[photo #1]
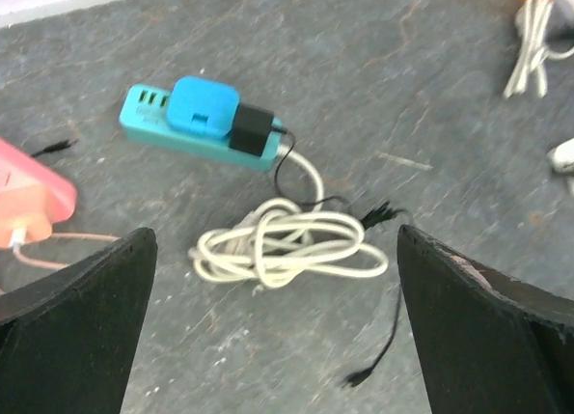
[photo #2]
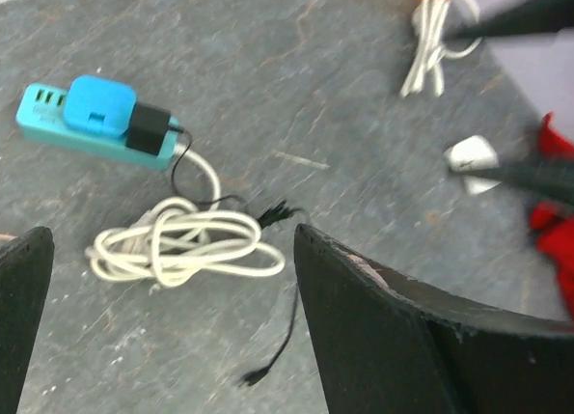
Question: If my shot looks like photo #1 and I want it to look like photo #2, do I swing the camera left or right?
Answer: right

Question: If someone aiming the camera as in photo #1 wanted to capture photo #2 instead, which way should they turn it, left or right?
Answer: right

